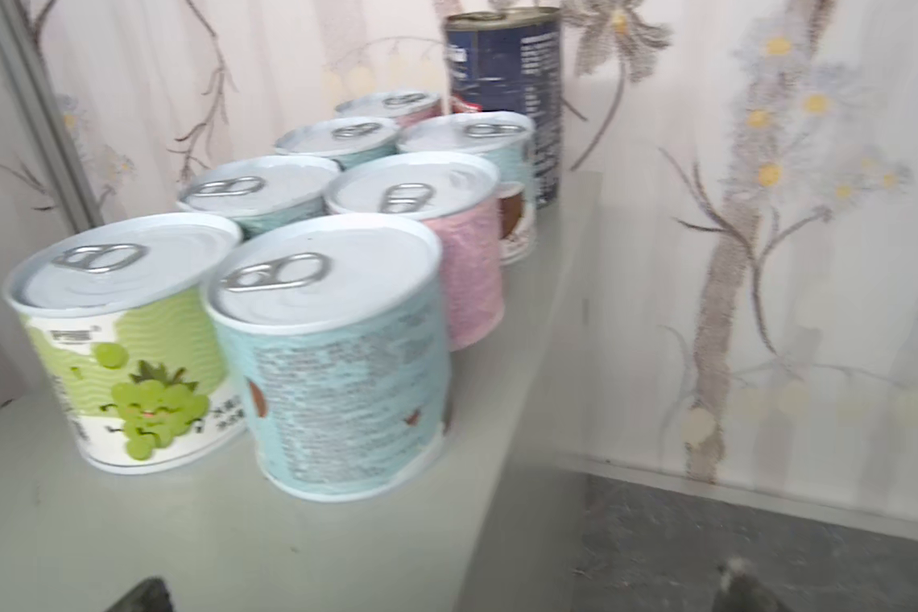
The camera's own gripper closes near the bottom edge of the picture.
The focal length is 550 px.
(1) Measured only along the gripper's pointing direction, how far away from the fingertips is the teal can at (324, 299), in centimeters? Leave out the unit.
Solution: 8.2
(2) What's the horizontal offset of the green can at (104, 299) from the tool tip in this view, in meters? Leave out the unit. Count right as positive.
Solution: -0.106
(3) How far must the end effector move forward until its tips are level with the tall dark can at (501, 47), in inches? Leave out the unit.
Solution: 10.8
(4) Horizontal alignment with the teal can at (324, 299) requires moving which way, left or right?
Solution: left
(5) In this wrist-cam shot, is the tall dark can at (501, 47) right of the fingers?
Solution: Yep.
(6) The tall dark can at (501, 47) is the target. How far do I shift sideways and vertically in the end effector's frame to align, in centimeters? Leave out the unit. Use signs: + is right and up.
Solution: [3.6, 6.7]
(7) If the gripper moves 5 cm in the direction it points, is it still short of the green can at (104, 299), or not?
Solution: Yep.
